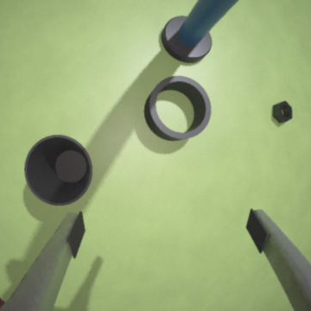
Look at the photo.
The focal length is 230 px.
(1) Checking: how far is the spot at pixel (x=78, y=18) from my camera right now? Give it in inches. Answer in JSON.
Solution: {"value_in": 13.2}
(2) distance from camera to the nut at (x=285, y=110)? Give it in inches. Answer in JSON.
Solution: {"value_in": 16.3}
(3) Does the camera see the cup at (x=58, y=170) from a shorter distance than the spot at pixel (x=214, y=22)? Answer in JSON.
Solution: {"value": false}
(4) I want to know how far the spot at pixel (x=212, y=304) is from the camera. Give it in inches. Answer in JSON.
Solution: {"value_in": 15.3}
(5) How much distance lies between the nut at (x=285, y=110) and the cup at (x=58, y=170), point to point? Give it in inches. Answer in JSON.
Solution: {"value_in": 17.3}
